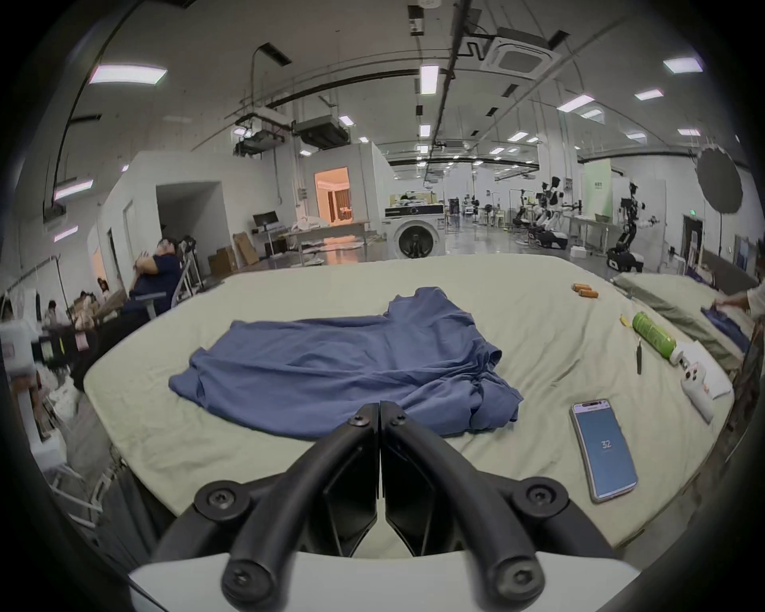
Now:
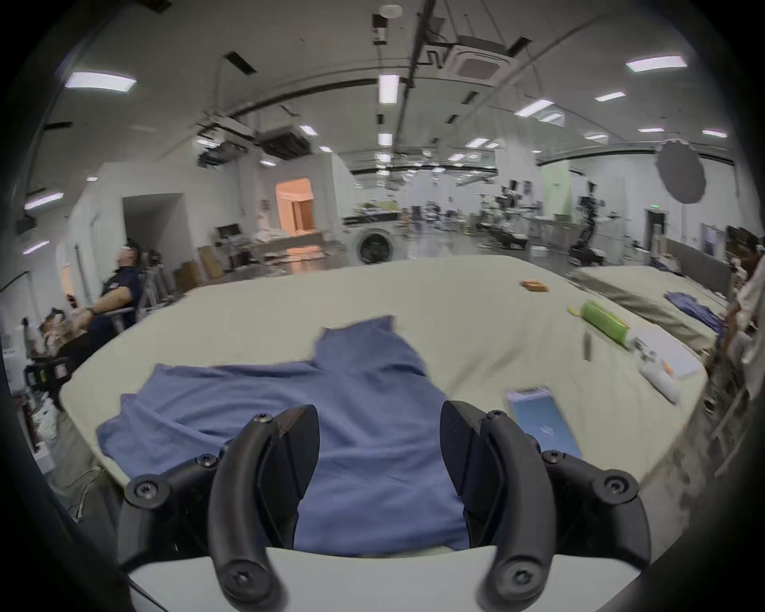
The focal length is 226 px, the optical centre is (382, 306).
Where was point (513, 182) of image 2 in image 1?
[554, 178]
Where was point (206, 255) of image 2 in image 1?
[241, 242]
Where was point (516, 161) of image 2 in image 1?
[557, 158]
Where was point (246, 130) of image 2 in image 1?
[284, 120]
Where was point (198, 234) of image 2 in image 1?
[234, 221]
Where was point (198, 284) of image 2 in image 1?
[233, 270]
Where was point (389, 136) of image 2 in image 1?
[428, 128]
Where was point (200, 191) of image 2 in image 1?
[237, 179]
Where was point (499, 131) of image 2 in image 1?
[541, 125]
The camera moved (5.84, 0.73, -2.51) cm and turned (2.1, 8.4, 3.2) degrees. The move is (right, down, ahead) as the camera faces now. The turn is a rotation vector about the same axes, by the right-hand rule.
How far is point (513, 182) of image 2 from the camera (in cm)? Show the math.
Match in image 1: (554, 178)
Lens distortion: too large to triangulate
Estimated depth ≈ 392.8 cm
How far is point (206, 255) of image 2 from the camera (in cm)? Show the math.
Match in image 1: (241, 242)
Lens distortion: too large to triangulate
Estimated depth ≈ 449.3 cm
